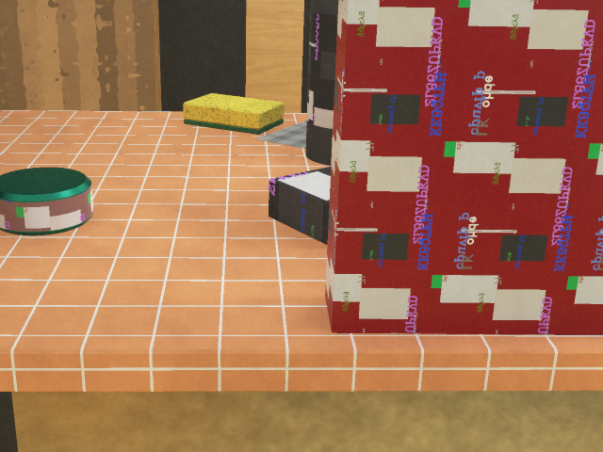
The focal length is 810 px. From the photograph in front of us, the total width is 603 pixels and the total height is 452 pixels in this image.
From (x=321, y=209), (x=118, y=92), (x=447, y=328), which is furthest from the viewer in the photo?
(x=118, y=92)

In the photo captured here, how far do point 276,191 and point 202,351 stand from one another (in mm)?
232

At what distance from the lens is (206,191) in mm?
769

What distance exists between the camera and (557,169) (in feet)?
1.581

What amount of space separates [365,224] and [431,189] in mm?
44

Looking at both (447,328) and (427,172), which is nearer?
(427,172)

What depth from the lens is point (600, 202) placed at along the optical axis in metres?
0.491

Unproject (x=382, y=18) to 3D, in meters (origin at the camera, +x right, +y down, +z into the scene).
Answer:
(0.044, -0.114, 0.446)

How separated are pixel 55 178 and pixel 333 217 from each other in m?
0.286

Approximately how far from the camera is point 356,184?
479mm

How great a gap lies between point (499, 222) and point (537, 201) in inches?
0.98

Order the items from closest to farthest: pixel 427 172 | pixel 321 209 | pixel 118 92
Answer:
pixel 427 172
pixel 321 209
pixel 118 92

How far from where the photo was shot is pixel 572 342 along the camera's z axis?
0.514m

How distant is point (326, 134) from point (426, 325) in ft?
1.234

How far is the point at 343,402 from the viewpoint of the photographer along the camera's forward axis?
1546mm

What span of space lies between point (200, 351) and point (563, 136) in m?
0.248

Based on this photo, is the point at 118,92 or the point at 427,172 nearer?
the point at 427,172

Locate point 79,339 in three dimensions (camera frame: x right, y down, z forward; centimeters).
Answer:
(-13.7, 7.0, 49.5)

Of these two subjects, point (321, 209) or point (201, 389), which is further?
point (321, 209)

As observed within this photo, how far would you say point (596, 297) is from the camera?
0.513m

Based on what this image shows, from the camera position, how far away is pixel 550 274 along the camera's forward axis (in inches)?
19.93

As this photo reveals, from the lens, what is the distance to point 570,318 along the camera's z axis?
0.518 meters

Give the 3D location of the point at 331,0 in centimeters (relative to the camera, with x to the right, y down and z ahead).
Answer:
(2.9, -22.3, 80.4)
